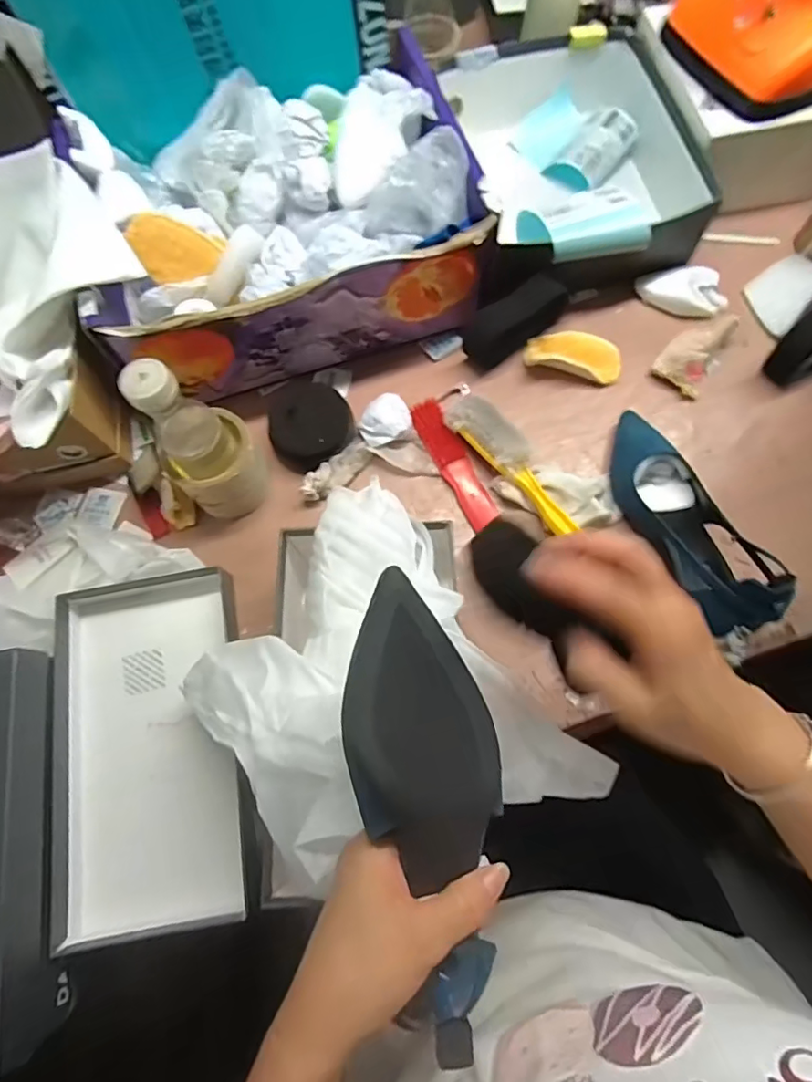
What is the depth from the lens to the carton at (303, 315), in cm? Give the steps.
Edges: (113, 357), (494, 218)
Real size across the line of sight ≈ 44.8 cm
Size in pixels = √((494 − 113)² + (357 − 218)²) = 406 px
Focal length ≈ 540 px
Distance = focal length × real size / size in pixels = 540 × 44.8 / 406 = 59.6 cm
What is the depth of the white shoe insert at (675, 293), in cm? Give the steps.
Edges: (636, 294), (723, 294)
Real size across the line of sight ≈ 10.2 cm
Size in pixels = 723 − 636 = 87 px
Distance = focal length × real size / size in pixels = 540 × 10.2 / 87 = 63.3 cm
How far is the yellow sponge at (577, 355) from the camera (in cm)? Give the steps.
Edges: (527, 344), (621, 370)
Real size across the line of sight ≈ 11.0 cm
Size in pixels = √((621 − 527)² + (370 − 344)²) = 98 px
Distance = focal length × real size / size in pixels = 540 × 11.0 / 98 = 60.6 cm
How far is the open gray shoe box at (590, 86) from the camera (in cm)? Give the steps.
Edges: (556, 41), (608, 288)
Real size across the line of sight ≈ 31.0 cm
Size in pixels = √((608 − 556)² + (288 − 41)²) = 252 px
Distance = focal length × real size / size in pixels = 540 × 31.0 / 252 = 66.4 cm
